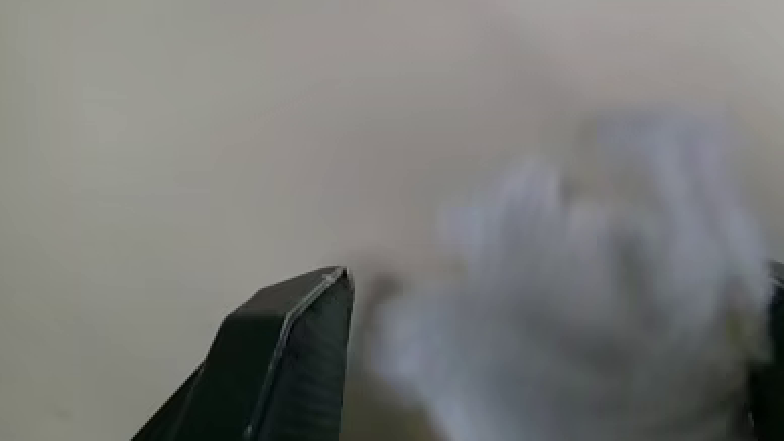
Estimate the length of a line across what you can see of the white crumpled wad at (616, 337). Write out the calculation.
Actual size ~ 4.1 cm
Edges: (426, 414), (770, 275)
Apparent size = sqrt((770 - 426)**2 + (414 - 275)**2) = 371 px
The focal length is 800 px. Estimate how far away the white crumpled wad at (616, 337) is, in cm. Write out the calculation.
Distance from the camera = focal length * actual size / apparent size = 800 * 4.1 / 371 = 8.8 cm
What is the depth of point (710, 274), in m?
0.085
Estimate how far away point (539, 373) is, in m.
0.088
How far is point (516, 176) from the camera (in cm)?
9.9
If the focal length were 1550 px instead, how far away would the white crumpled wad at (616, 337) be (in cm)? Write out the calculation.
Distance from the camera = focal length * actual size / apparent size = 1550 * 4.1 / 371 = 17.1 cm
